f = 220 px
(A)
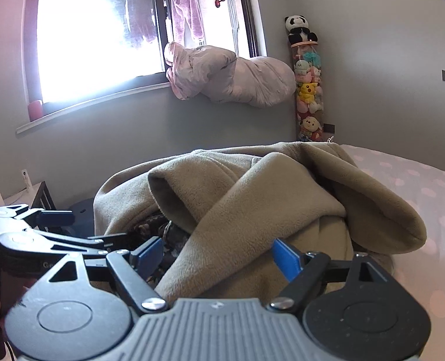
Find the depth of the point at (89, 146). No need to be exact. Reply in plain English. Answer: 98 cm.
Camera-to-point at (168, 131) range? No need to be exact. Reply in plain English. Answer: I'd estimate 124 cm.
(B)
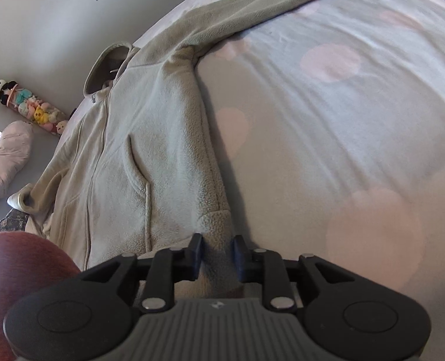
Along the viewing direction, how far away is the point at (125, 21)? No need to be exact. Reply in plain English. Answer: The camera is 136 cm from the point at (125, 21).
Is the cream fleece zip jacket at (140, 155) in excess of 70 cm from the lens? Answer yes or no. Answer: no
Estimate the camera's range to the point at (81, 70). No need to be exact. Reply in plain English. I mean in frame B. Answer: 155 cm or so.
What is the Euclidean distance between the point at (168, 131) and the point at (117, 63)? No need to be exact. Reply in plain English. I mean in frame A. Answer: ~54 cm
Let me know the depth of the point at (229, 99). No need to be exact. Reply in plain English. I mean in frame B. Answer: 25 cm.
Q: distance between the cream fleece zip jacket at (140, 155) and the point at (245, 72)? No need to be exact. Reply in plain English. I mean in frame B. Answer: Best guess: 17 cm.
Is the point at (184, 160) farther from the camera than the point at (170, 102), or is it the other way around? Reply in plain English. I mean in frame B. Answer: I think the point at (170, 102).
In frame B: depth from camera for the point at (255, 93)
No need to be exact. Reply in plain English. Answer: Roughly 23 cm from the viewpoint.
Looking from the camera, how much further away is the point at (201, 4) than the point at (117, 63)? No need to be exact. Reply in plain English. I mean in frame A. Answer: It's 70 cm deeper.
